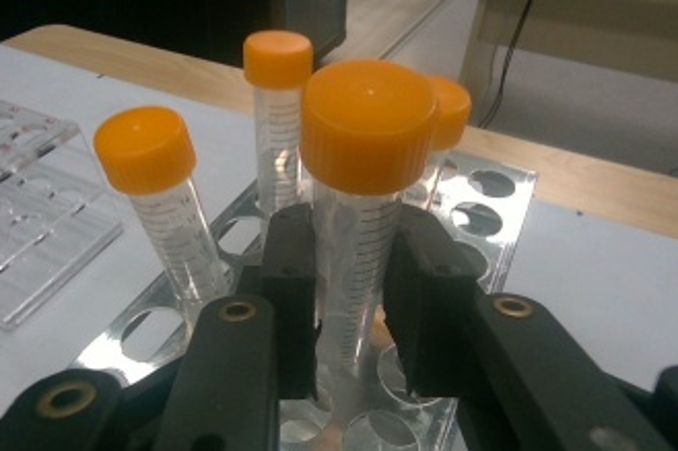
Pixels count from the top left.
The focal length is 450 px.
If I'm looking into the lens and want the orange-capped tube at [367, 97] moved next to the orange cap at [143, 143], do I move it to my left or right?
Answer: right
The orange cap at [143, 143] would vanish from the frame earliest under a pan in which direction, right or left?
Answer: right
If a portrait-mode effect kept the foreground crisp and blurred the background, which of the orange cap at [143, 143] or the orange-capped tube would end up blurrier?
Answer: the orange cap
